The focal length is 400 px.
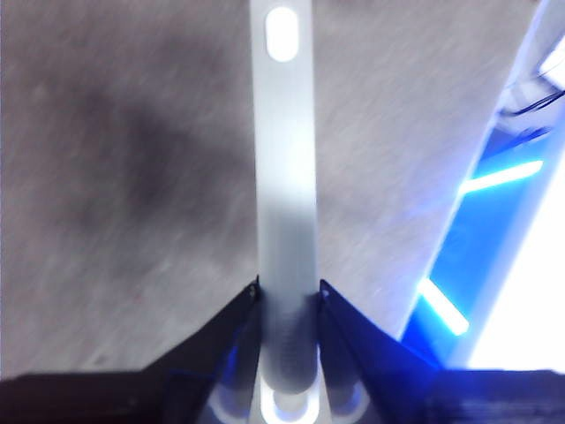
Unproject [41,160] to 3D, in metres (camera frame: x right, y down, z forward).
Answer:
(-0.143, -0.030, 0.232)

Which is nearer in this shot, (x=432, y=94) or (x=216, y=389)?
(x=216, y=389)

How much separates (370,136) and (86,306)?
0.189m

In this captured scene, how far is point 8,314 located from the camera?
0.236 m

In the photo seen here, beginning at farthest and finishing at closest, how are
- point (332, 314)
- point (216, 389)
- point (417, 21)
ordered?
point (417, 21) → point (332, 314) → point (216, 389)

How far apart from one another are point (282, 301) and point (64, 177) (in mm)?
183

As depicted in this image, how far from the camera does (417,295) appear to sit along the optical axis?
8.84 inches

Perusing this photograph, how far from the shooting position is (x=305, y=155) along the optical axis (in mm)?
106

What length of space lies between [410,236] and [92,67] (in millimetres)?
203

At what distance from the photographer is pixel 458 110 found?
22.0cm

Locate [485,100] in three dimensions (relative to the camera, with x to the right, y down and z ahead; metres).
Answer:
(0.106, -0.061, 0.219)

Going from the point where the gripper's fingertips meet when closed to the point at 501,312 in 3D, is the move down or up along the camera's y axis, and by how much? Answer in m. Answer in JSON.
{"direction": "down", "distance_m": 0.027}

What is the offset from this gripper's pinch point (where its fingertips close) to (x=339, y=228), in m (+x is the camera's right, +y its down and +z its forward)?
(0.027, -0.021, 0.102)

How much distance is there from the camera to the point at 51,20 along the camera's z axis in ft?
0.752

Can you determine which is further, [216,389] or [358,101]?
[358,101]

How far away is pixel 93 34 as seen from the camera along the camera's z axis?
0.228 m

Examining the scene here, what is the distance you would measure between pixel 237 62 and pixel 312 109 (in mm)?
137

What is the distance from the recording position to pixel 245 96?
22.5 centimetres

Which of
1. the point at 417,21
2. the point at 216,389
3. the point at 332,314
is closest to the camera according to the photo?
the point at 216,389

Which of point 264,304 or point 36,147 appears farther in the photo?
point 36,147

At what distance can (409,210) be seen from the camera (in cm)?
22.3

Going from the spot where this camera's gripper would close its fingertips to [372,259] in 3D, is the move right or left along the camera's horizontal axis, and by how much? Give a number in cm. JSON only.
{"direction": "right", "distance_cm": 4.6}

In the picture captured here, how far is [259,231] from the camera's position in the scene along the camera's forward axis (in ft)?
0.358

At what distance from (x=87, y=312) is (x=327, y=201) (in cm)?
15.2

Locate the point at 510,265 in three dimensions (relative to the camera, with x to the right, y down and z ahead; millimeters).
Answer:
(127, 30, 232)

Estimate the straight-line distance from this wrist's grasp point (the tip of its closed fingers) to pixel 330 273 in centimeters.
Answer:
10.5

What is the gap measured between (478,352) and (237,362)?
0.643 ft
